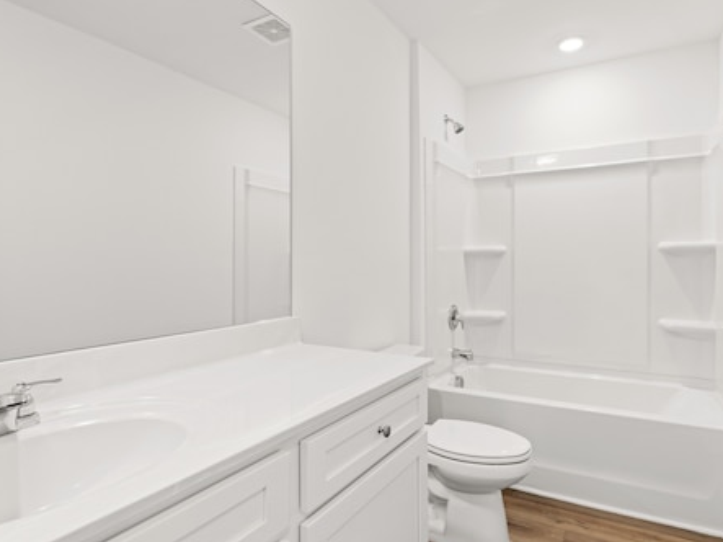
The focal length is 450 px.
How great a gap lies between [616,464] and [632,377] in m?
0.83

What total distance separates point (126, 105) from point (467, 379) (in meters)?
2.50

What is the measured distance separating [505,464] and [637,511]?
88cm

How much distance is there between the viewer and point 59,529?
53 centimetres

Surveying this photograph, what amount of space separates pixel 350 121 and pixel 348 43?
358mm

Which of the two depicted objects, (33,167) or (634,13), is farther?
(634,13)

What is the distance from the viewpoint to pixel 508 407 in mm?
2330

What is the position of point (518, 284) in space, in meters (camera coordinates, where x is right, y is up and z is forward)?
(1.12, -0.10, 3.10)

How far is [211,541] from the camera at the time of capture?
0.72 metres

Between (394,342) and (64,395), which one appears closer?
(64,395)

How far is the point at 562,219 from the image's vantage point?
2.93m

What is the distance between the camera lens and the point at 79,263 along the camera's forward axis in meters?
1.13

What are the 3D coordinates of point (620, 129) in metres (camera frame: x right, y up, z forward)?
(1.68, 0.91, 2.78)

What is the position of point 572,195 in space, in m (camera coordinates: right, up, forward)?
(1.42, 0.51, 2.90)

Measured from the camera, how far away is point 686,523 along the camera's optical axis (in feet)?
6.26

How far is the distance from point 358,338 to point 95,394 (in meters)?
1.18

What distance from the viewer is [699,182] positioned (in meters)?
2.54

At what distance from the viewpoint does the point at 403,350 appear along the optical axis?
2.29 meters

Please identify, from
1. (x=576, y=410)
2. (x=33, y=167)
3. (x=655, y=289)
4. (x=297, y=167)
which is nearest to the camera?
(x=33, y=167)

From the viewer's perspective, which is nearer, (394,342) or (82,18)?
(82,18)

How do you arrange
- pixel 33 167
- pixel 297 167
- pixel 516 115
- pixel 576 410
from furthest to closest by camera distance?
pixel 516 115 > pixel 576 410 > pixel 297 167 > pixel 33 167

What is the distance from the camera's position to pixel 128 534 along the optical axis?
604 millimetres

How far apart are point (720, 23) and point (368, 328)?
2561mm
